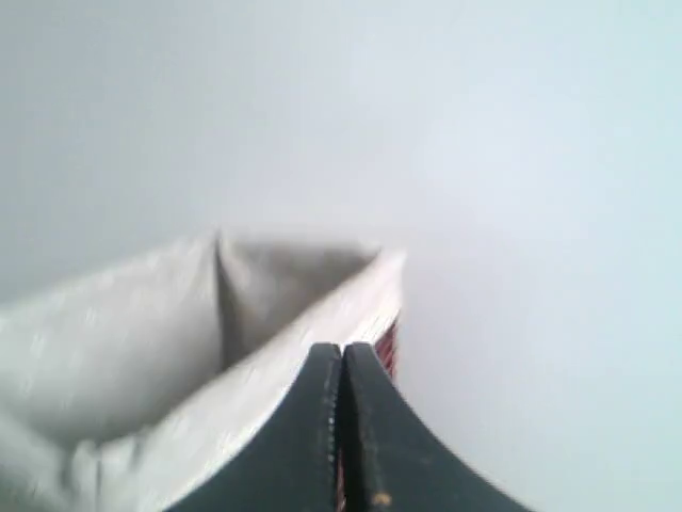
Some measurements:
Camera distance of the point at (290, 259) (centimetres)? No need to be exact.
53
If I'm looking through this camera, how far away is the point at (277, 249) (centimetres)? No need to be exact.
53
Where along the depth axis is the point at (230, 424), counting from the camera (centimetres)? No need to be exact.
28
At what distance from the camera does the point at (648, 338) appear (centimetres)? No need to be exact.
47
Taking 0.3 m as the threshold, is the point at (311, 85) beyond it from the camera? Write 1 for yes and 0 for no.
1
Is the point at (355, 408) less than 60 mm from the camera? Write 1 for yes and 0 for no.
0
